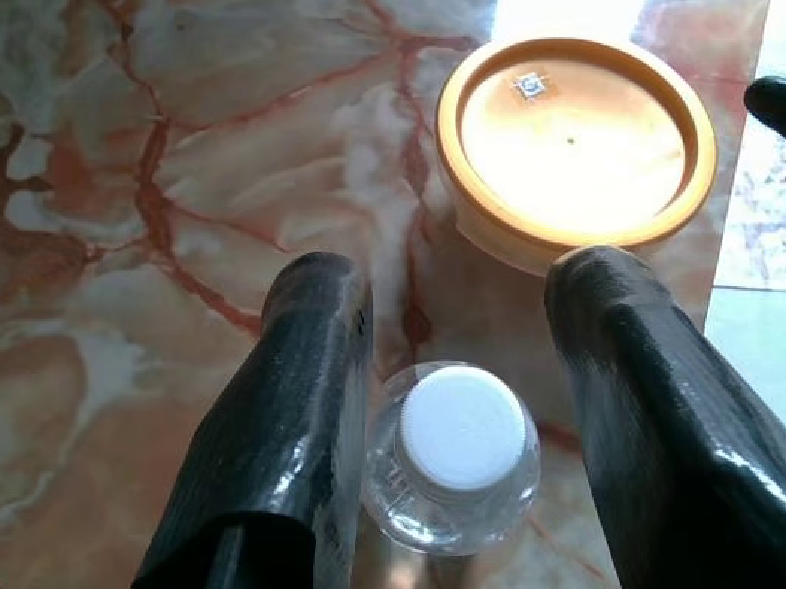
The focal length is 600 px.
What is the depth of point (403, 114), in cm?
34.8
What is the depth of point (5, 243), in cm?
30.4
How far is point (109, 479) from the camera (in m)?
0.254
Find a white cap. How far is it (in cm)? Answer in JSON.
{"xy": [463, 418], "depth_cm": 13.3}
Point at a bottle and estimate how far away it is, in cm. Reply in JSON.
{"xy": [452, 460], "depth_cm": 12.9}
